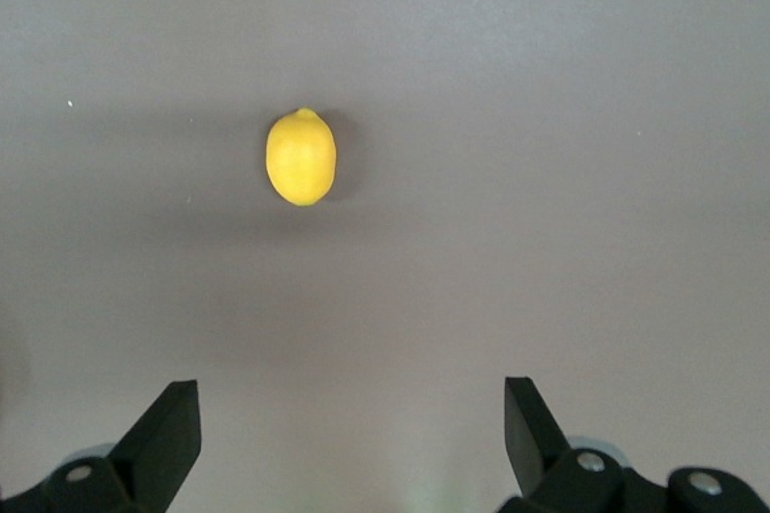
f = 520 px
Prompt: For the tool to point directly at the lemon, does it move up or down in the camera picture?
Response: In the picture, up.

Prompt: Which way is the lemon from the gripper, left or right?
Response: From what I can see, left.

Prompt: How much more must the gripper move forward for its fingers to be level with the lemon?
Response: Roughly 31.5 centimetres ahead of the tips.

